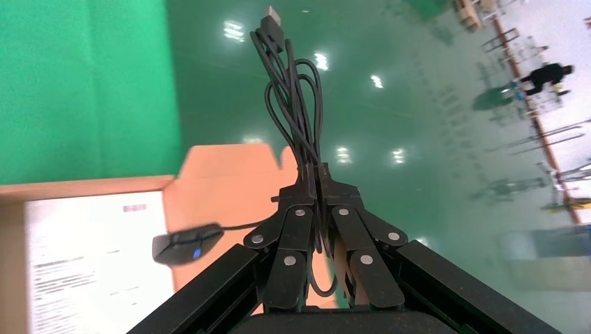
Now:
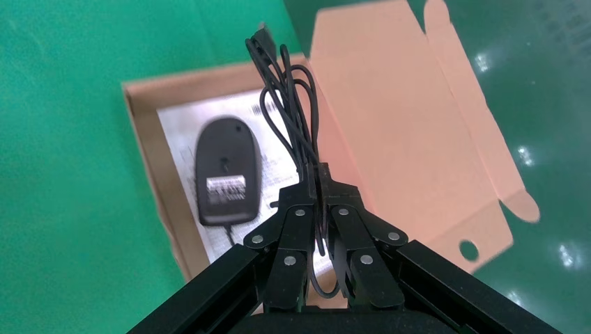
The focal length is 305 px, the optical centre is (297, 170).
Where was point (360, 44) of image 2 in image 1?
[225, 173]
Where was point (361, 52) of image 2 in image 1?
[224, 179]
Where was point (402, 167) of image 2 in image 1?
hidden
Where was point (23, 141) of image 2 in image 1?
out of view
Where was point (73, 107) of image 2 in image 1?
out of view
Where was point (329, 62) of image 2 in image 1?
[194, 184]
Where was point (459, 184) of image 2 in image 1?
hidden
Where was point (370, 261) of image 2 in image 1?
on the gripper
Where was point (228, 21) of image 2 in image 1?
[124, 129]
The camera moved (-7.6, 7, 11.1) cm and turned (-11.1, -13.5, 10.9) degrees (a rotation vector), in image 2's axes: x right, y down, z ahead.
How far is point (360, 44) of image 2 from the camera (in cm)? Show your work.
In image 1: (225, 173)
Lens distortion: small
With the camera's turn undone = (225, 173) rotated by (11.1, 13.5, -10.9) degrees = (294, 121)
Parallax in y = 121 − 44 = 77 px
Pixels from centre = 121 − 170 = -49 px
Depth = (focal length × move down − pixels from centre × move ahead) ÷ parallax = (305 × 7 − (-49) × 11.1) ÷ 77 = (2135 − (-543.9)) ÷ 77 = 2678.9 ÷ 77 = 34.8 cm
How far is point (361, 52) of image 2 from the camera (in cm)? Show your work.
In image 1: (224, 179)
Lens distortion: small
With the camera's turn undone = (224, 179) rotated by (11.1, 13.5, -10.9) degrees = (294, 127)
Parallax in y = 127 − 52 = 75 px
Pixels from centre = 127 − 170 = -43 px
Depth = (focal length × move down − pixels from centre × move ahead) ÷ parallax = (305 × 7 − (-43) × 11.1) ÷ 75 = (2135 − (-477.3)) ÷ 75 = 2612.3 ÷ 75 = 34.8 cm
